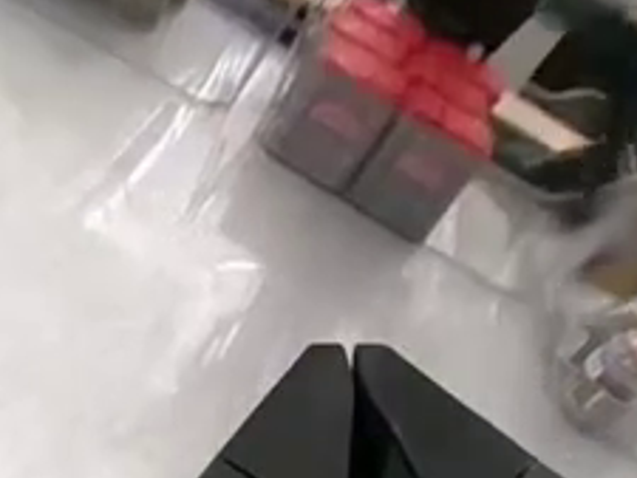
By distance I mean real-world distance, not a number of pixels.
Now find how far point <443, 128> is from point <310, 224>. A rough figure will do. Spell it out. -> One hundred six millimetres.
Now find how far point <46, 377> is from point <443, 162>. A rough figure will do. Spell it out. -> Three hundred three millimetres.
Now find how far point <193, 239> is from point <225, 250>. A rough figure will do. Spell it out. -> Twenty millimetres.
